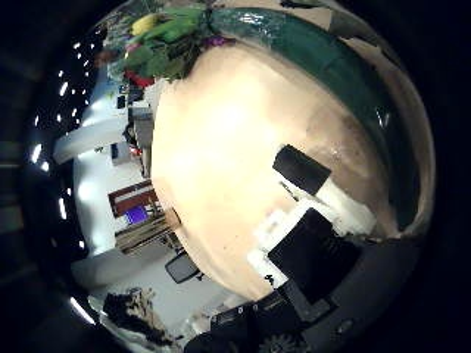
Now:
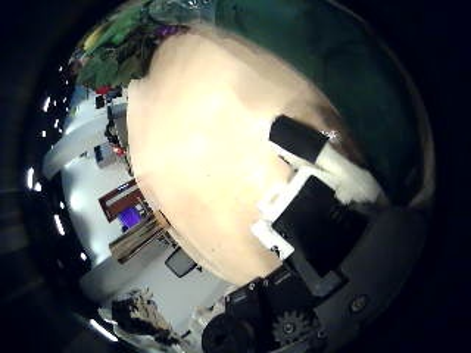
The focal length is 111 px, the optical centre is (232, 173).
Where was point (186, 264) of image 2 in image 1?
[186, 270]
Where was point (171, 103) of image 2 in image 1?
[212, 107]
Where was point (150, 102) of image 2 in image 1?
[187, 104]
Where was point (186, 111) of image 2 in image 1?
[227, 115]
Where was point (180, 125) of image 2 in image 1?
[219, 126]
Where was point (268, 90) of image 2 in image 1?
[298, 105]
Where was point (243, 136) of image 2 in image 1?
[277, 137]
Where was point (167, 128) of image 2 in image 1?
[203, 128]
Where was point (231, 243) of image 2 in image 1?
[248, 241]
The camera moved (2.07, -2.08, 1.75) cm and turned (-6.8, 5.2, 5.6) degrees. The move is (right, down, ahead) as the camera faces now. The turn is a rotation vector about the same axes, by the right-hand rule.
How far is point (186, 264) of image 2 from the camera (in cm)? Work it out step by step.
Match in image 1: (186, 270)
Lens distortion: too large to triangulate
Depth by eye ≈ 148.8 cm
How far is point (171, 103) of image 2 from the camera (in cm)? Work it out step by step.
Match in image 1: (212, 107)
Lens distortion: too large to triangulate
Depth by eye ≈ 10.2 cm
